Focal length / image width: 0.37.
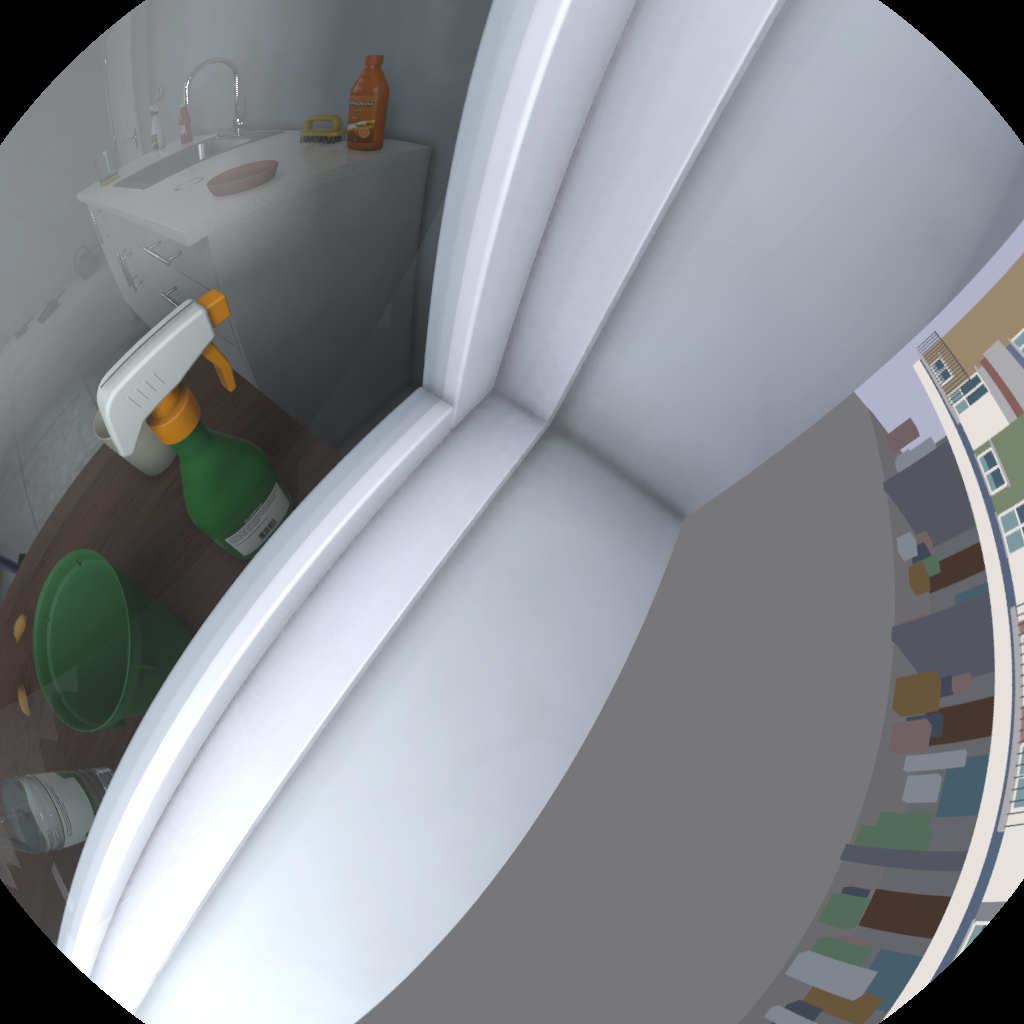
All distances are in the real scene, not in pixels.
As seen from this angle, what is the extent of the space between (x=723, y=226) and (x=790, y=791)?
585.0 centimetres

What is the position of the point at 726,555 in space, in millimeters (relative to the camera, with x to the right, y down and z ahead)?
(2618, 531, 4111)

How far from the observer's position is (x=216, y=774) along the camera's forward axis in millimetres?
74

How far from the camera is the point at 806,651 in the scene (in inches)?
152.08

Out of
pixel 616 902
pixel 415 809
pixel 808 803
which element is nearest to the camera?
pixel 415 809

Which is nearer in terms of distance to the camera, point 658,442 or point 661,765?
point 658,442

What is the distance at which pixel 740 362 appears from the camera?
10.1 cm

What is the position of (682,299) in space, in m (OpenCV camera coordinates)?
(0.053, -0.066, 0.097)

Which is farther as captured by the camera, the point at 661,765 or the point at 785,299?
the point at 661,765

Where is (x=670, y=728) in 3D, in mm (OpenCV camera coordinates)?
(1563, 2136, 3101)

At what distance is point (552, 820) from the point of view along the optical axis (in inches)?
99.58

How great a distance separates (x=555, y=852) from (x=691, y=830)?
153.5cm

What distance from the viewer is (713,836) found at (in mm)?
2635

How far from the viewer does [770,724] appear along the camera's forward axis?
3323 millimetres

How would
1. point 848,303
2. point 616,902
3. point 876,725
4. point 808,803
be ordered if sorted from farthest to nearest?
point 876,725, point 808,803, point 616,902, point 848,303

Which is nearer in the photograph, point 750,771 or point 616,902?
point 616,902

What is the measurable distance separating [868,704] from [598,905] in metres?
5.478

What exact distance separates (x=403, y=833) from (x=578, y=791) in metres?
3.566

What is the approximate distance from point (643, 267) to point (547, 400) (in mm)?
66

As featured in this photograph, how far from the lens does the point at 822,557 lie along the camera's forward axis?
183.26 inches

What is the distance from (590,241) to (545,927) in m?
4.380

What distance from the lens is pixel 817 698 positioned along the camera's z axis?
3.610m

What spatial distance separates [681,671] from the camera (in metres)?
3.376
